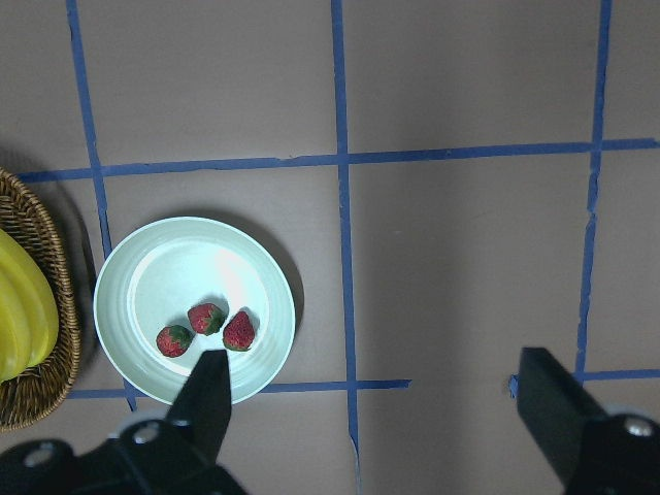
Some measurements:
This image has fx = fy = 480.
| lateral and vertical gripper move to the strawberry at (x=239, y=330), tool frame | Left 11.4 cm; down 10.7 cm |
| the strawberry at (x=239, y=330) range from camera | 47.0 cm |
